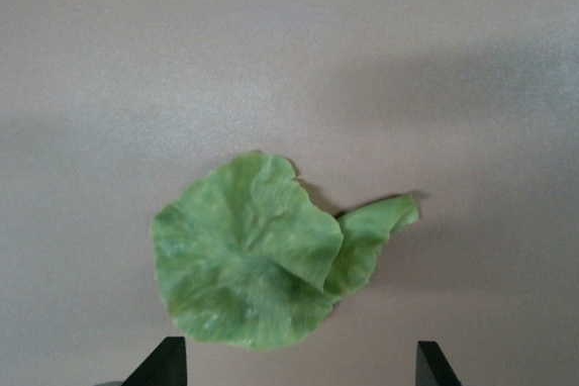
> How much further along its pointing direction must the tool tip go to reach the level of the lettuce near (x=261, y=259)? Report lengths in cm. Spell it out.
six centimetres
> From the camera's perspective on the wrist, up or down to point at the lettuce near (x=261, y=259)?
up
> In which direction and by how much should the end effector translate sideways to align with the lettuce near (x=261, y=259)? Report lengths in cm. Spell it out.
three centimetres to the left
